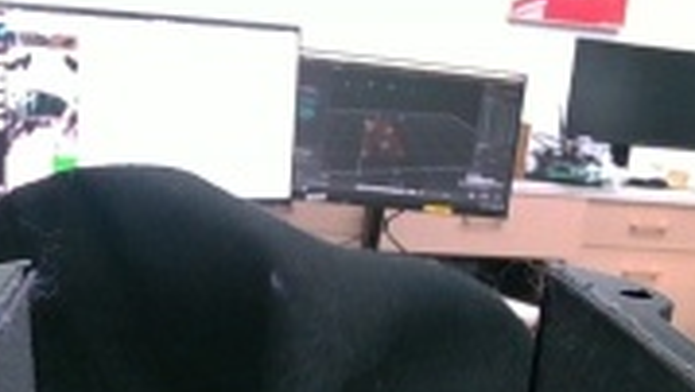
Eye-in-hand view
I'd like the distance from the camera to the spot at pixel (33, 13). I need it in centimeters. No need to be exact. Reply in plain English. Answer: The distance between the lens and the spot at pixel (33, 13) is 153cm.
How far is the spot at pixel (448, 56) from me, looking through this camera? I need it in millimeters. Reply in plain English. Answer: The distance from the camera to the spot at pixel (448, 56) is 3180mm.
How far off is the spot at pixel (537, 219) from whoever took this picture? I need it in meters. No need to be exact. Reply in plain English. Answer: In camera coordinates, the spot at pixel (537, 219) has a depth of 2.77m.
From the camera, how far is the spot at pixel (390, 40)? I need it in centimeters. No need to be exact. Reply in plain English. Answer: In camera coordinates, the spot at pixel (390, 40) has a depth of 311cm.
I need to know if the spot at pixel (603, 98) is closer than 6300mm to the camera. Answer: Yes.
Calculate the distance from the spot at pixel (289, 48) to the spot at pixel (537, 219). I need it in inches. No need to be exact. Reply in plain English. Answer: Straight-line distance, the spot at pixel (289, 48) to the spot at pixel (537, 219): 51in.
